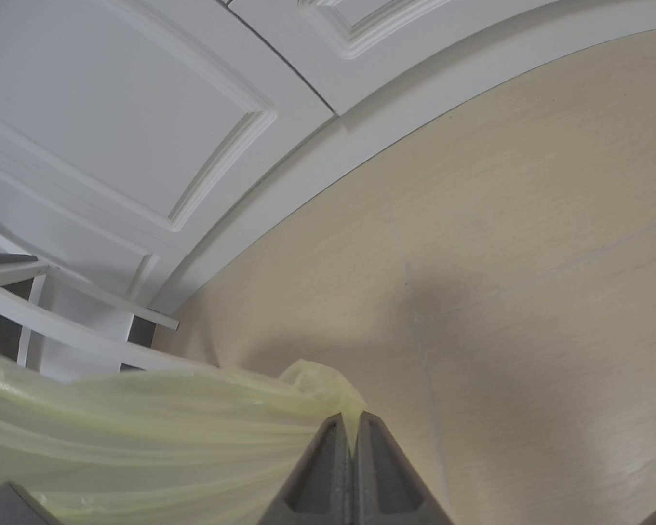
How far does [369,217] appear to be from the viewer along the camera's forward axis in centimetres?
29.7

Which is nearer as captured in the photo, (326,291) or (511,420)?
(511,420)

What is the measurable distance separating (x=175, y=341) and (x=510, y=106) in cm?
84.5

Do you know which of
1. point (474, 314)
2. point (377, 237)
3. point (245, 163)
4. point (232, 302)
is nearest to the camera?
point (474, 314)

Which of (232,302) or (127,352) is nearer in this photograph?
(127,352)

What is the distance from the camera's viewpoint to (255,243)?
0.493 meters

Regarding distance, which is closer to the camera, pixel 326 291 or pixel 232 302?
pixel 326 291

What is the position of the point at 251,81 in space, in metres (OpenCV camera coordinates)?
(-0.091, -0.211, 0.254)

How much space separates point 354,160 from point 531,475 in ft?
1.297

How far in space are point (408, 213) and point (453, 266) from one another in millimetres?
87

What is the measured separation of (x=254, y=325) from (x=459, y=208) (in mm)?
315

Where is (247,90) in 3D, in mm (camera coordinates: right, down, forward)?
(-98, -205, 263)

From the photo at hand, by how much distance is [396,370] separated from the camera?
18.8 centimetres

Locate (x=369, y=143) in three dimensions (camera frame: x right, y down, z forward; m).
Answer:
(0.056, -0.167, 0.333)

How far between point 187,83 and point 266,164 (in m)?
0.151

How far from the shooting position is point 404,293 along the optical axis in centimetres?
21.6

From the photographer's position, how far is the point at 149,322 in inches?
33.38

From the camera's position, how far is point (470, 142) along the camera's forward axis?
242 mm

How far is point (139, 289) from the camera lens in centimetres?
58.7

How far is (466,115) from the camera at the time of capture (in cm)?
26.3

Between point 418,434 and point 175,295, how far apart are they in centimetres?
69.3

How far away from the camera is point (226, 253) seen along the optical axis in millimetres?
516

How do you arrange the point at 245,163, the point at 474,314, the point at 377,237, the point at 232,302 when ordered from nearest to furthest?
1. the point at 474,314
2. the point at 377,237
3. the point at 245,163
4. the point at 232,302
